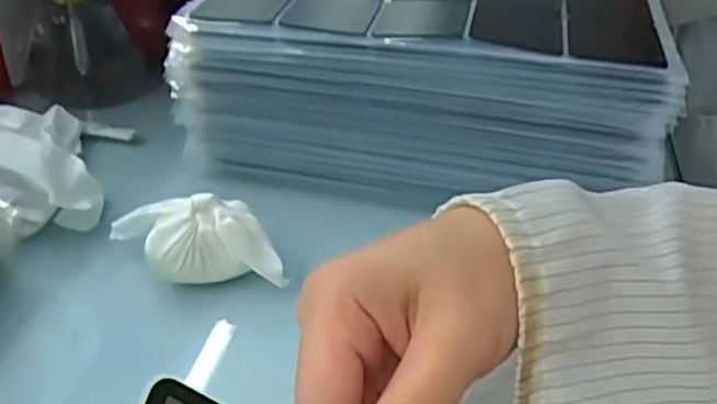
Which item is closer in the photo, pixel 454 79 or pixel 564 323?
pixel 564 323

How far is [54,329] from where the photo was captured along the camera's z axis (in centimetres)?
39.8

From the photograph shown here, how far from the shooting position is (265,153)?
1.429 feet

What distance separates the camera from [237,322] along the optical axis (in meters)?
0.40

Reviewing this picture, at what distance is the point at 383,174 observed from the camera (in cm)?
42.4

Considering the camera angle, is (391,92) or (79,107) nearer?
(391,92)

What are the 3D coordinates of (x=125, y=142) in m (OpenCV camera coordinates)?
(-0.159, -0.041, 0.494)

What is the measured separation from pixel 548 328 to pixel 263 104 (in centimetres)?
23.9

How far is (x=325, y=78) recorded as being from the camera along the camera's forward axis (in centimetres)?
39.8

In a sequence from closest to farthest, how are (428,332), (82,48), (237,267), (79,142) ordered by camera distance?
(428,332)
(237,267)
(79,142)
(82,48)

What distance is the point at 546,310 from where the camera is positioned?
0.759 ft

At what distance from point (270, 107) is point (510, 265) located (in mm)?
224

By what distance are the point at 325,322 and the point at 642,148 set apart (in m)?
0.23

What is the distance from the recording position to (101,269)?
0.40 metres

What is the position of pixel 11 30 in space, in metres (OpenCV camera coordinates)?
(-0.252, -0.125, 0.525)

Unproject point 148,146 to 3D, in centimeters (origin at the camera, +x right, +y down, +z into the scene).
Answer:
(-14.5, -3.8, 49.9)

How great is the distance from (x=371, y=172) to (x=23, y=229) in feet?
0.65

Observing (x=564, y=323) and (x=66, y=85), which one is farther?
(x=66, y=85)

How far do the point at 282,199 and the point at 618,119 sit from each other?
206 mm

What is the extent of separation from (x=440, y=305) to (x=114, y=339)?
0.25m

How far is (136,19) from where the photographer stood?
621 mm

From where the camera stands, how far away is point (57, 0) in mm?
517

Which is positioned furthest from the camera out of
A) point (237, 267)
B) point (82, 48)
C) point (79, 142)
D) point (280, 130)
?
point (82, 48)
